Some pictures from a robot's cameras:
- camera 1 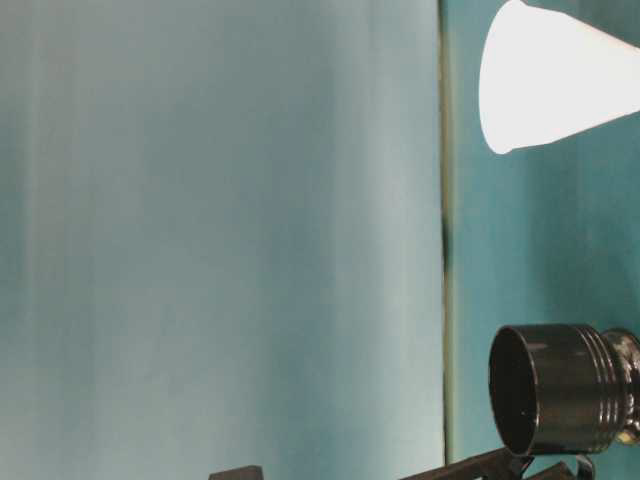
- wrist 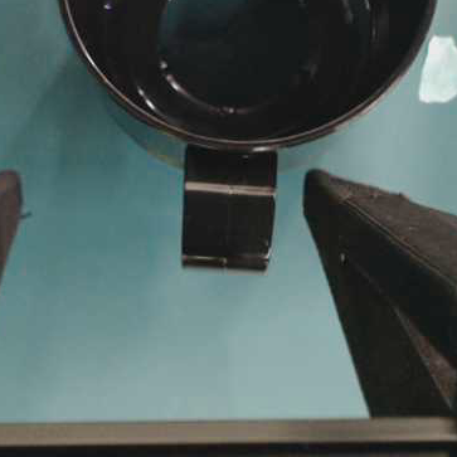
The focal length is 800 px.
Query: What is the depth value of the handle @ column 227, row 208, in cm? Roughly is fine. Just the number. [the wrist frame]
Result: 15
